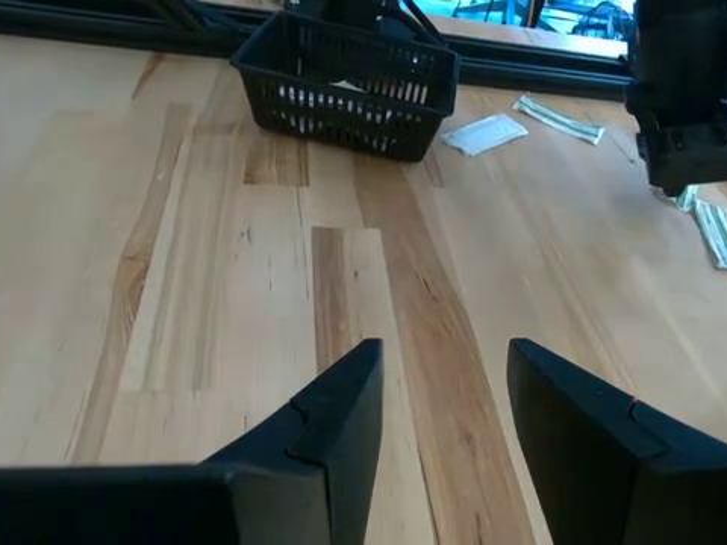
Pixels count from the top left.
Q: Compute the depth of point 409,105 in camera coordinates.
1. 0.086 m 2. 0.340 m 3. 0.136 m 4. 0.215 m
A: 2.
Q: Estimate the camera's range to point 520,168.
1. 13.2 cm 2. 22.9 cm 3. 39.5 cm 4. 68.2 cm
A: 3.
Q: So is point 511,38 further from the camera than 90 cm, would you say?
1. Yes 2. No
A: 2.
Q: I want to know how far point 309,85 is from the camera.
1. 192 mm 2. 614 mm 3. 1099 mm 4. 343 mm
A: 4.
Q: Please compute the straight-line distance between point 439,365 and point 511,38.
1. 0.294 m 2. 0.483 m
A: 2.
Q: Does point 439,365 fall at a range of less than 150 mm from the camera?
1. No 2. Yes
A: 1.
